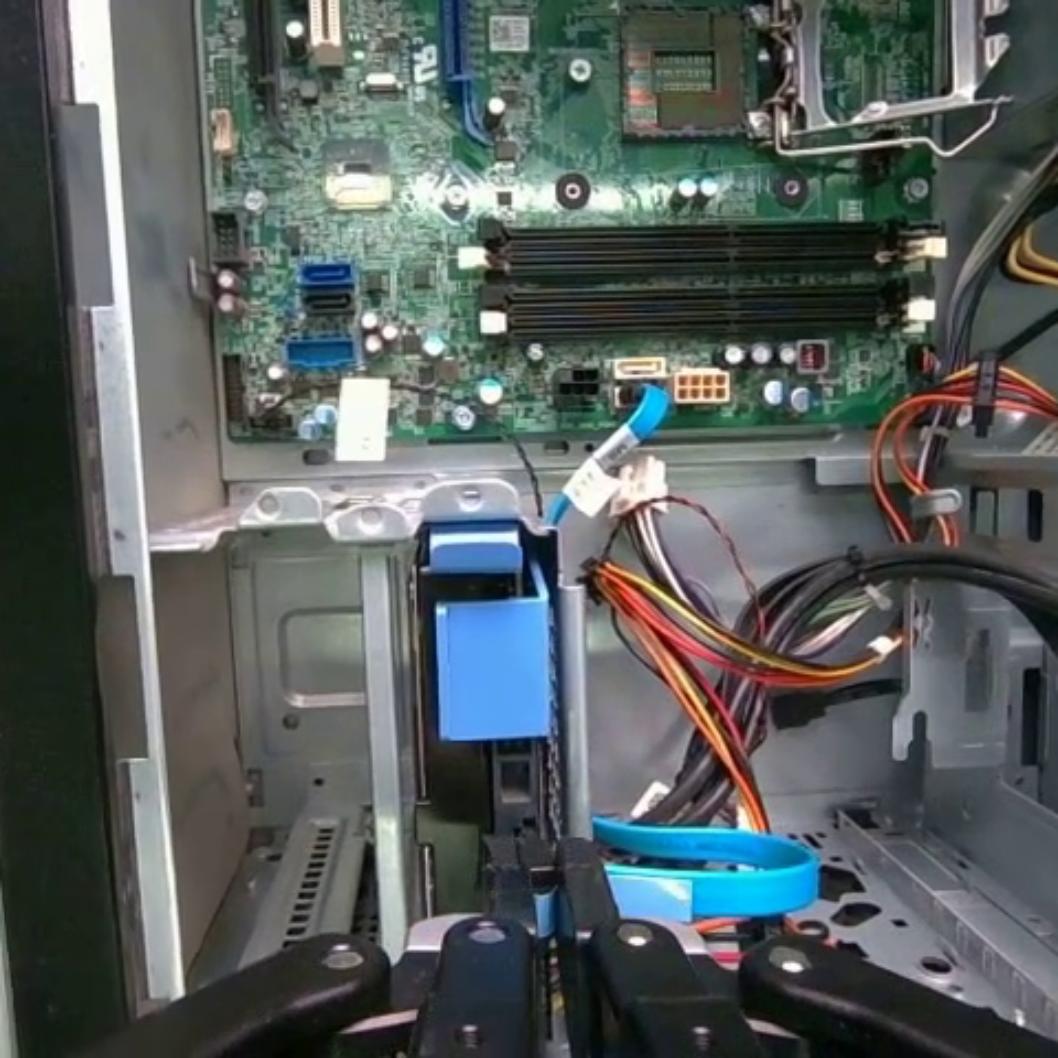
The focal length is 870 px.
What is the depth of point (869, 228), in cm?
29.2
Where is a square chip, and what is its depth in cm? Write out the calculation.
Position in the image: (686, 56)
Endpoints: (622, 74), (746, 74)
Apparent span = 746 - 622 = 124 px
Real span: about 4.2 cm
Distance = focal length * real span / apparent span = 870 * 4.2 / 124 = 29.5 cm
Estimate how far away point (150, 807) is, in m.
0.152
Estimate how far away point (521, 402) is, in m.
0.297
